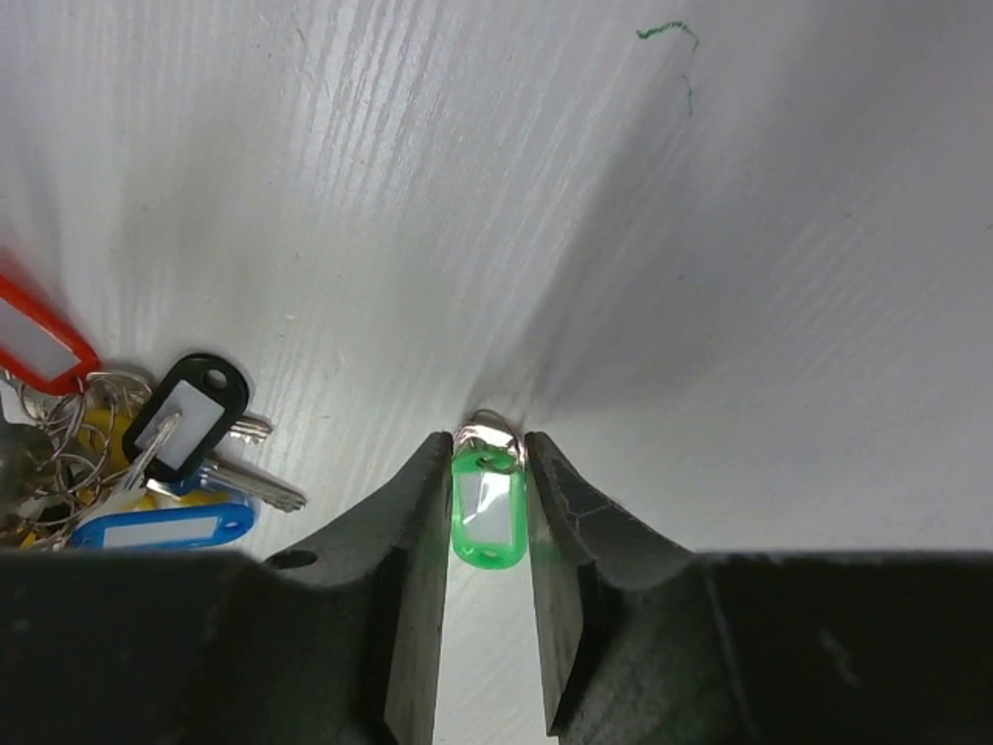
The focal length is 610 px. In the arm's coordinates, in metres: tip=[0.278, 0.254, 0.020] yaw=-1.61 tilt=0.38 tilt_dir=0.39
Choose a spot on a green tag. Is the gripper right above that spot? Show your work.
Green tag: pixel (487, 497)
Spot straight below the gripper: (494, 422)
Gap right in the picture ≈ -0.002 m
Gap up in the picture ≈ -0.025 m
Picture right, in the arm's axes = (cos(yaw), sin(yaw)) = (cos(-1.61), sin(-1.61)) = (-0.039, -0.999)
Picture up, in the arm's axes = (-sin(yaw), cos(yaw)) = (0.999, -0.039)
Move = gap right * picture right + gap up * picture up = -0.002 * (-0.039, -0.999) + (-0.025) * (0.999, -0.039) = (-0.025, 0.003) m
Goal = tip + move = (0.278, 0.254) + (-0.025, 0.003) = (0.253, 0.257) m
Distance to move = sqrt((-0.025)^2 + 0.003^2) = 0.025 m
Lined up (within 0.02 m)? 0.025 >= 0.02, so no
